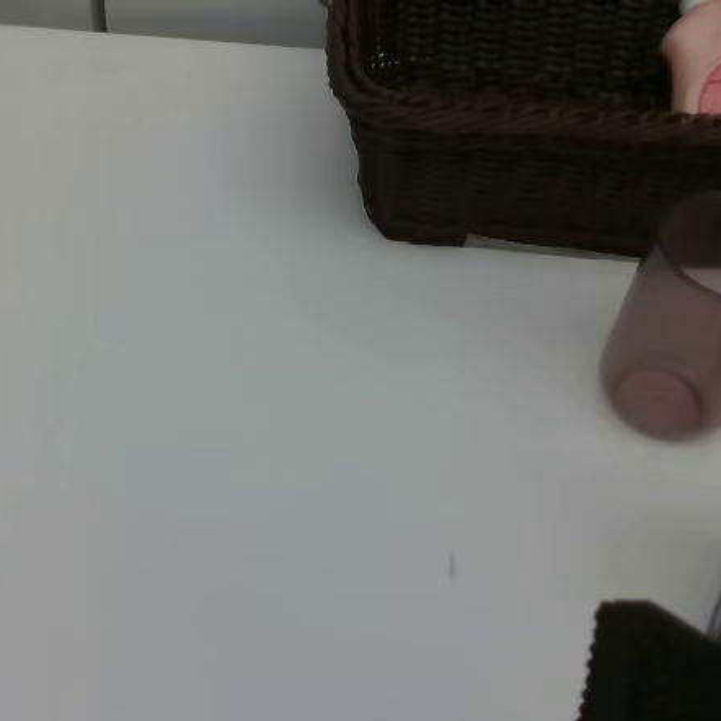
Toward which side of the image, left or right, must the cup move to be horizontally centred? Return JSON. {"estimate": "left"}
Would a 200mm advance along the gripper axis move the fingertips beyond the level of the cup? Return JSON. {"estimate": false}
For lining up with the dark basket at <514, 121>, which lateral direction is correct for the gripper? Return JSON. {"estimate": "right"}
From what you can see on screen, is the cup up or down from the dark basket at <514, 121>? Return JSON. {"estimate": "down"}
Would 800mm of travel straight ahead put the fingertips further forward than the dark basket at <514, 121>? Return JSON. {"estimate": true}
